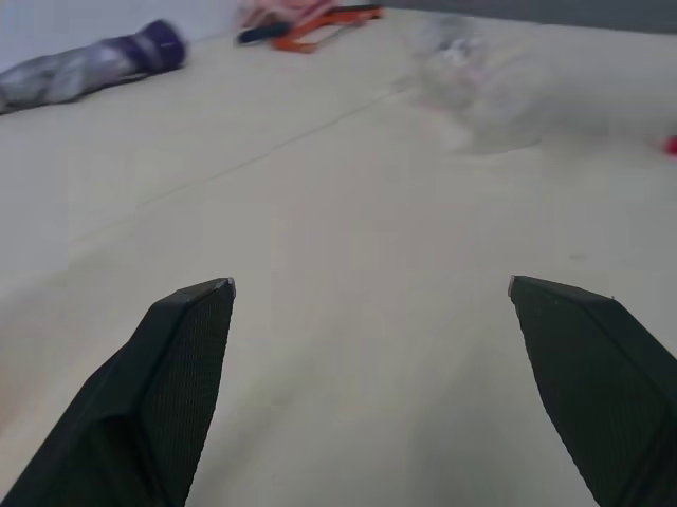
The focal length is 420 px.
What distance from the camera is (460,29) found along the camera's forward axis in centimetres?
33.4

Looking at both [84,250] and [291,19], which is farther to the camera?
[291,19]

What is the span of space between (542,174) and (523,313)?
209 millimetres

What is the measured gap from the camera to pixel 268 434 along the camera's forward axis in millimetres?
132

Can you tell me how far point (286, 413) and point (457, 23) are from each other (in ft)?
1.083

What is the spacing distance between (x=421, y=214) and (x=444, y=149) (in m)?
0.087

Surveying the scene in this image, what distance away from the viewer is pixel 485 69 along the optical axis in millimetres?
319

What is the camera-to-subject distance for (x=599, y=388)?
0.226ft

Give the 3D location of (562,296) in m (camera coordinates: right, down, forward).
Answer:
(0.044, 0.008, 0.081)

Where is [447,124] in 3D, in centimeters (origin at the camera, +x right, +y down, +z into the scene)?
(8.8, -10.9, 33.9)

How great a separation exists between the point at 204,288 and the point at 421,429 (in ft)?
0.287

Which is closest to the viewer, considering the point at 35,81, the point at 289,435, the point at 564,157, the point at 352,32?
the point at 289,435

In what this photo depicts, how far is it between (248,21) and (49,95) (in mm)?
333

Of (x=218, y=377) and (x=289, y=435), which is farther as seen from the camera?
(x=289, y=435)

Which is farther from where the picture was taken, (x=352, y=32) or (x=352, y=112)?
(x=352, y=32)

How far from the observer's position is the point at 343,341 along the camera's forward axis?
17.6cm

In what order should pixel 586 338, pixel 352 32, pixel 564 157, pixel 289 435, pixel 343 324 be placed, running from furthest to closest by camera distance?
pixel 352 32
pixel 564 157
pixel 343 324
pixel 289 435
pixel 586 338

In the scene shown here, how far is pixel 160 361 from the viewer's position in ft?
0.205

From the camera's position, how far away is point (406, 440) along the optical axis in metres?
0.134

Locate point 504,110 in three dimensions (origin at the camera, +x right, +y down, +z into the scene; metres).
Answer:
(0.113, -0.102, 0.286)

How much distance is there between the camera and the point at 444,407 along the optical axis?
13.6cm

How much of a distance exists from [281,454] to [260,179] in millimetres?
203

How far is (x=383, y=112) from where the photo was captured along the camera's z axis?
1.198 ft
